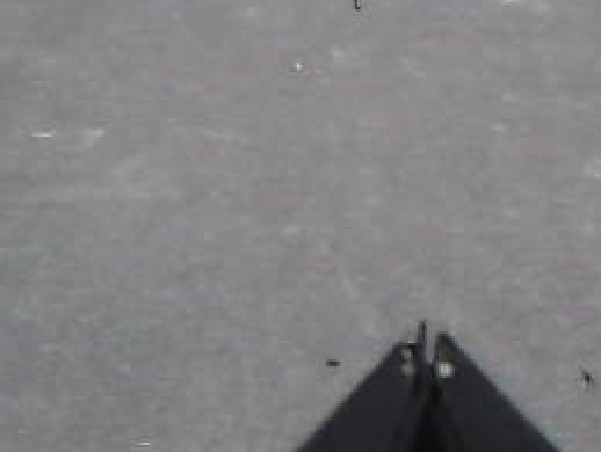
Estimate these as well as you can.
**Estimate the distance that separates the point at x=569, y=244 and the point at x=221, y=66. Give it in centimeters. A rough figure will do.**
Approx. 18cm

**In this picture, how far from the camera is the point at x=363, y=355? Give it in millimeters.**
Approx. 306mm

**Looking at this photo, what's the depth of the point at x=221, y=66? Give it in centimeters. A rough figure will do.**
Approx. 45cm

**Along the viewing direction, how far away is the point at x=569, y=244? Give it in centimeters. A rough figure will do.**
Approx. 34cm

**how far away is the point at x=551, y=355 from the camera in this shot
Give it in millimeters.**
Approx. 302mm

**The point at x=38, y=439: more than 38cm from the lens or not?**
No

